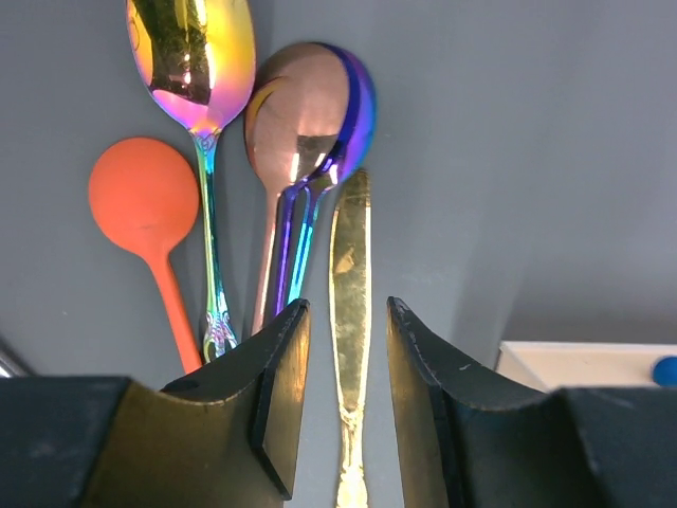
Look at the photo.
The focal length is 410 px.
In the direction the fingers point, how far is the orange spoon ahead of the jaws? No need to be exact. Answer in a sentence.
I'd say 4 cm.
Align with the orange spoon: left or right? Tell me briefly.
My answer: left.
